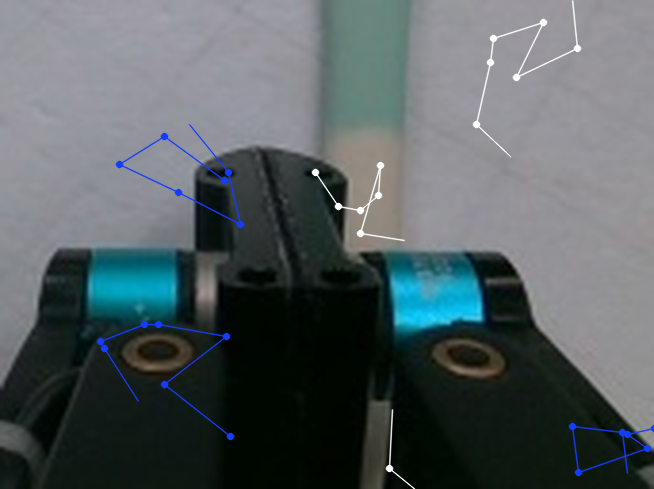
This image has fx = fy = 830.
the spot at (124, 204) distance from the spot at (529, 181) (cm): 6
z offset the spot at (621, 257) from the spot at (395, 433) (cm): 5
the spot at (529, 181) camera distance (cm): 13
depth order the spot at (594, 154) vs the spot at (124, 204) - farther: spot at (594, 154)
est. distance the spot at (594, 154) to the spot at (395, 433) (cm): 8
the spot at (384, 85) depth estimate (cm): 13
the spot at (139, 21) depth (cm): 13
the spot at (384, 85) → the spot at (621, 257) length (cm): 4
